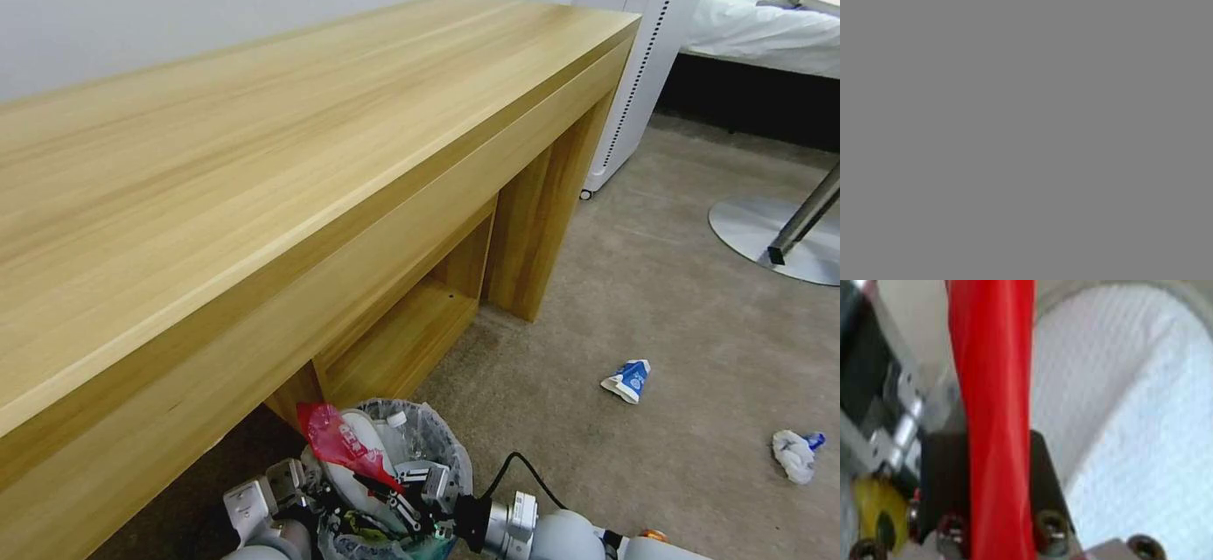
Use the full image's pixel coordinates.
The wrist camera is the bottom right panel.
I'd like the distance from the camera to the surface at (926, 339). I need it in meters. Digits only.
0.78
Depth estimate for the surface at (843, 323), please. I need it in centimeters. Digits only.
12
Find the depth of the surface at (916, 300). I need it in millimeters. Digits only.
752
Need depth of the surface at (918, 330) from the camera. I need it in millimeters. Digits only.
772
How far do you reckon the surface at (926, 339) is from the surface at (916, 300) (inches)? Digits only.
2
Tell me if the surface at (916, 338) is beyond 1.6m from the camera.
no
